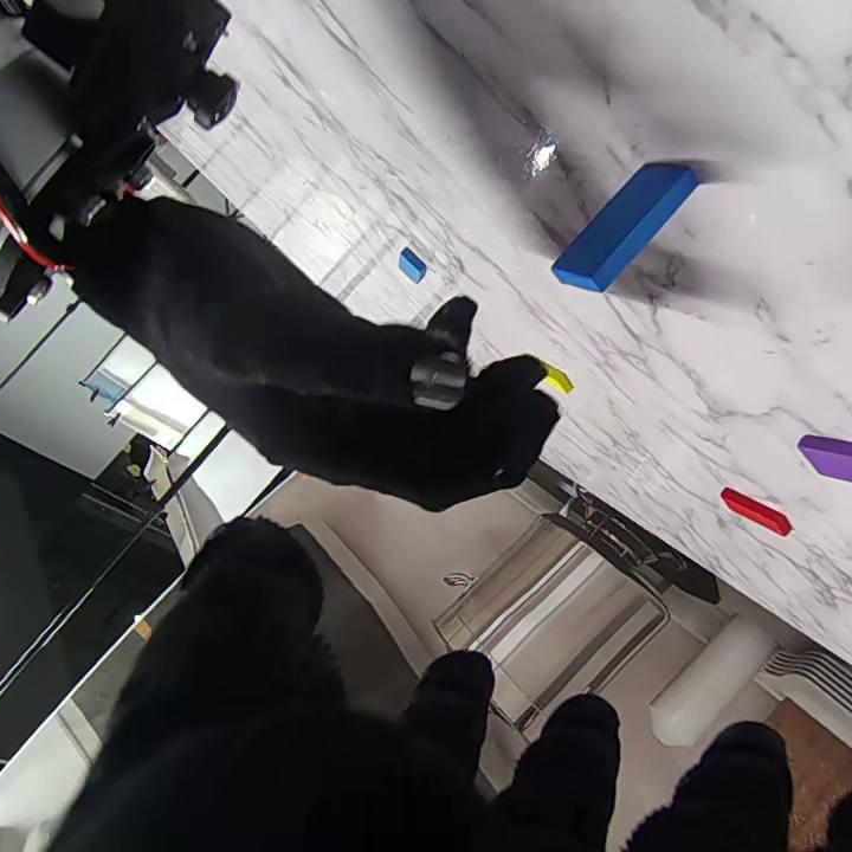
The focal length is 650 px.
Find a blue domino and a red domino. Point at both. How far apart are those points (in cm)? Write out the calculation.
Blue domino: at (653, 193), depth ≈ 18.4 cm
Red domino: at (753, 510), depth ≈ 39.6 cm
Offset across the image ≈ 15.2 cm
Depth offset = 39.6 − 18.4 = 21.2 cm
Total distance = √(offset across the image² + depth offset²) = √(15.2² + 21.2²) = 26.1 cm
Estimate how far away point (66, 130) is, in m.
0.180
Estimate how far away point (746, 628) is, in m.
0.717
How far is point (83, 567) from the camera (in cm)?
393.1
